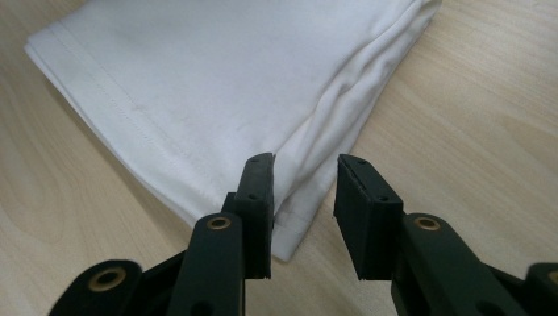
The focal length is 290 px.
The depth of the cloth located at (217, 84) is 5.6 inches.
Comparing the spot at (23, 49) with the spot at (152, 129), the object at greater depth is the spot at (23, 49).
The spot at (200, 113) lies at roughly 5.2 inches from the camera.
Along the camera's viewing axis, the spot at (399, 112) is 5.7 inches out.
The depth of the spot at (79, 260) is 5.0 inches.
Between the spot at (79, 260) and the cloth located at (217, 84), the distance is 4.0 inches.
